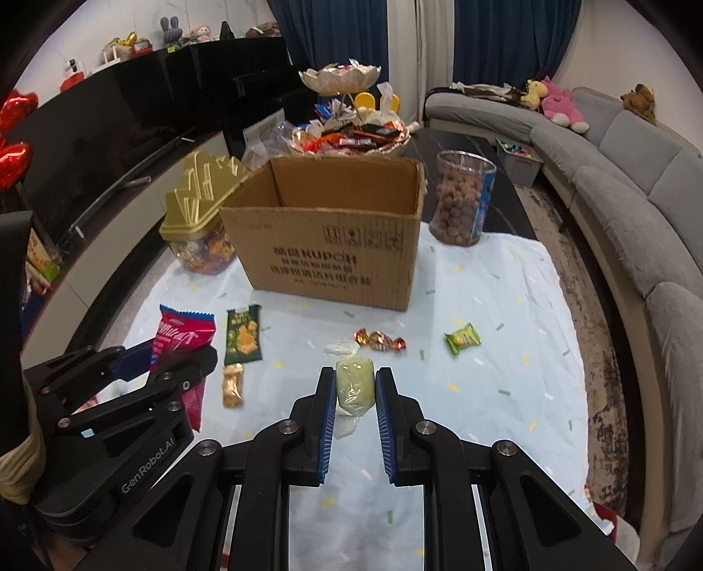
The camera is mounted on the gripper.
The camera sees the spot at (253, 413) at a depth of 28cm.
The camera sees the spot at (224, 454) at a depth of 6cm.
The camera sees the spot at (155, 339) at a depth of 13cm.
The camera sees the spot at (480, 200) at a depth of 36cm.
The camera sees the spot at (446, 402) at a depth of 27cm.
